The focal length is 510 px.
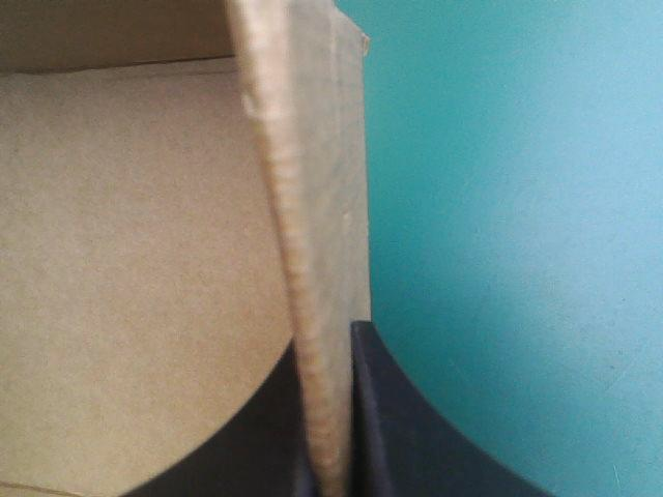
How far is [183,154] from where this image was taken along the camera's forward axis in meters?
0.186

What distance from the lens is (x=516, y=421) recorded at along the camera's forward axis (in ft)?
1.007

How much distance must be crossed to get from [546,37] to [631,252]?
159 millimetres

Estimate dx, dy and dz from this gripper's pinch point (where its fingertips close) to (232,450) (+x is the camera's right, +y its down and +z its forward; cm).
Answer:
(-1.4, -0.2, -5.3)

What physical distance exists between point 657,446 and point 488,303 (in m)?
0.114

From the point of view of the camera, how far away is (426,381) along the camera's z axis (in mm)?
334

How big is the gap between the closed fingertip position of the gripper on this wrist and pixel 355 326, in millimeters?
14

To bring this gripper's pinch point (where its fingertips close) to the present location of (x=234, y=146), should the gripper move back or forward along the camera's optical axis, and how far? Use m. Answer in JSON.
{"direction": "forward", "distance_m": 0.057}

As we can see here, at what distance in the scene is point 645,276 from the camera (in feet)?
0.989

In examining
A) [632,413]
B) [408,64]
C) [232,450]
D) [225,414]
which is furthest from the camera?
[408,64]

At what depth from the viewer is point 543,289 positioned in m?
0.320

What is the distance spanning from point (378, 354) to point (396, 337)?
10.13 inches

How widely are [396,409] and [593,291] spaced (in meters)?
0.272

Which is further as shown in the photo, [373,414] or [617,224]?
[617,224]

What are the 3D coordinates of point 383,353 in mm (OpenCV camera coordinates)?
(11, 26, 102)

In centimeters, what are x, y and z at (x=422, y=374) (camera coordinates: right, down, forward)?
(6.0, 9.8, 33.6)

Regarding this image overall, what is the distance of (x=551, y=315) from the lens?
1.034ft

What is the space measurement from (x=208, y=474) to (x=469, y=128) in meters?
0.341

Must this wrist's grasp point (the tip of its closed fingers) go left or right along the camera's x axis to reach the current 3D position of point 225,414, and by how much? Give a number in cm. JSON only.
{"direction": "left", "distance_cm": 4.2}

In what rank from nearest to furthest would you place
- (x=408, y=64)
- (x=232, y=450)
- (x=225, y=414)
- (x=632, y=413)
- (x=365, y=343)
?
(x=232, y=450)
(x=365, y=343)
(x=225, y=414)
(x=632, y=413)
(x=408, y=64)

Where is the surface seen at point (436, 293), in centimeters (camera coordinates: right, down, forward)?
(7.2, 4.7, 34.7)

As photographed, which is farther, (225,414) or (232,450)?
(225,414)

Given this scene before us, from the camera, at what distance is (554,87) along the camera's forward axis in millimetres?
351

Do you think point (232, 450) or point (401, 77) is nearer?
point (232, 450)

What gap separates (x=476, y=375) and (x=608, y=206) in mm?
133

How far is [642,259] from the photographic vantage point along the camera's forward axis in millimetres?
304

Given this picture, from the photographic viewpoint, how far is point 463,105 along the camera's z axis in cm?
37.5
